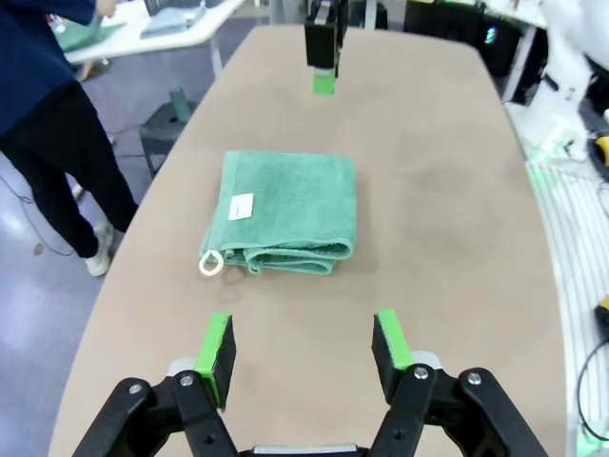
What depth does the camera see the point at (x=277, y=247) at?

15 in

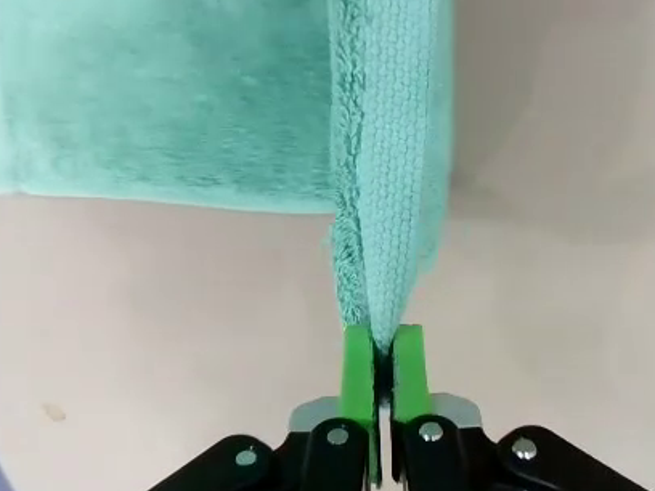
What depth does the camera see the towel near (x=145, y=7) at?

9 in

